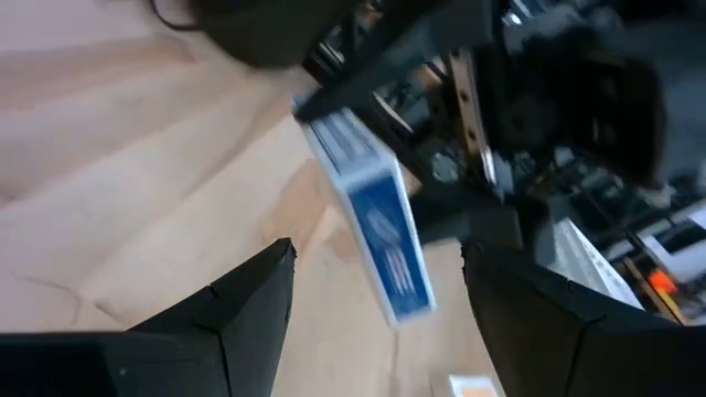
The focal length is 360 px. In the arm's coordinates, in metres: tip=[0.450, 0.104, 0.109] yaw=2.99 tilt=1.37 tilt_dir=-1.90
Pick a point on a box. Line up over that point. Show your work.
Box: pixel (375, 225)
Where the gripper would land: (385, 257)
Error right in the picture ≈ -0.010 m
Error up in the picture ≈ 0.001 m
Picture right, in the arm's axes = (cos(yaw), sin(yaw)) = (cos(2.99), sin(2.99)) = (-0.989, 0.151)
Picture up, in the arm's axes = (-sin(yaw), cos(yaw)) = (-0.151, -0.989)
Move = error right × picture right + error up × picture up = -0.010 × (-0.989, 0.151) + 0.001 × (-0.151, -0.989) = (0.010, -0.002) m
Goal = tip + move = (0.450, 0.104) + (0.010, -0.002) = (0.460, 0.102) m
Length of the move = √(0.010² + (-0.002)²) = 0.010 m
Lined up before moving (within 0.02 m)? 0.010 < 0.02, so yes
